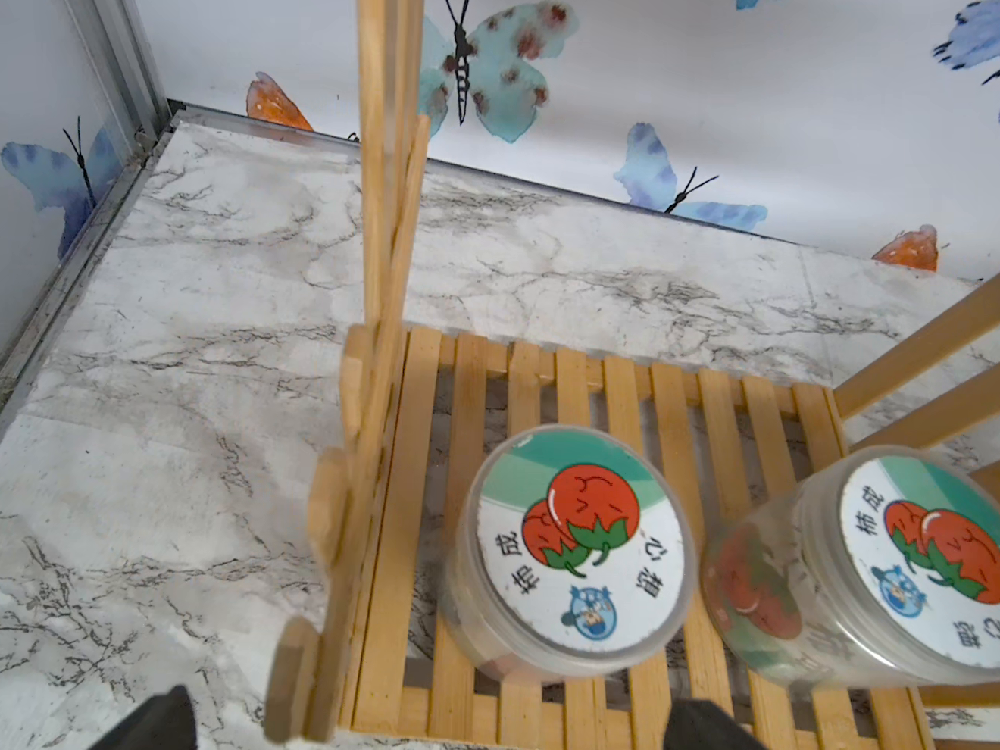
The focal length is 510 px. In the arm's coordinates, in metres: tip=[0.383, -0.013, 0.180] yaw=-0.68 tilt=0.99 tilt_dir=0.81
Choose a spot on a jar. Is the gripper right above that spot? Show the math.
Jar: pixel (877, 580)
Going straight down, the gripper lands at: (391, 733)
Offset right in the image ≈ 0.154 m
Offset up in the image ≈ 0.040 m
Image right, in the arm's axes = (cos(yaw), sin(yaw)) = (cos(-0.68), sin(-0.68)) = (0.778, -0.629)
Image up, in the arm's axes = (-sin(yaw), cos(yaw)) = (0.629, 0.778)
Move = offset right × image right + offset up × image up = 0.154 × (0.778, -0.629) + 0.040 × (0.629, 0.778) = (0.145, -0.066) m
Goal = tip + move = (0.383, -0.013) + (0.145, -0.066) = (0.528, -0.079) m
Distance to move = √(0.145² + (-0.066)²) = 0.159 m
Lined up (within 0.02 m)? 0.159 ≥ 0.02, so no
